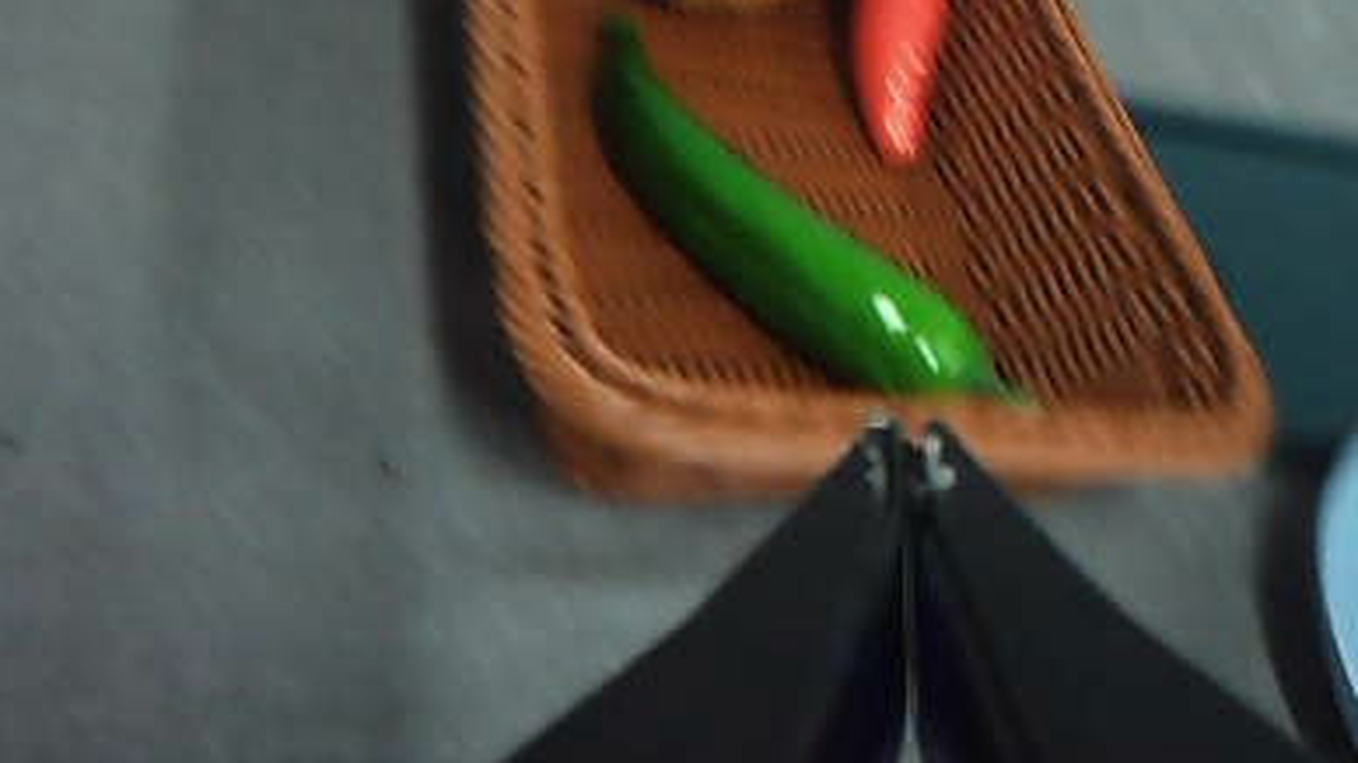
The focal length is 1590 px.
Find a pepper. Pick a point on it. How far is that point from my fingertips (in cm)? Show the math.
Where the fingertips would meet: at (907, 477), depth ≈ 13.3 cm
Pepper: at (778, 243), depth ≈ 39.4 cm
Ahead = object depth - fingertip depth = 39.4 - 13.3 = 26.1 cm
Right of the fingertips ≈ -3.2 cm
Down from the fingertips ≈ -0.5 cm
Straight-line distance = sqrt(ahead^2 + right^2 + down^2) = sqrt(26.1^2 + (-3.2)^2 + (-0.5)^2) = 26.3 cm
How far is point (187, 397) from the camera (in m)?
0.338
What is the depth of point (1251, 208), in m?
0.577
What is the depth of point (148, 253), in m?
0.360
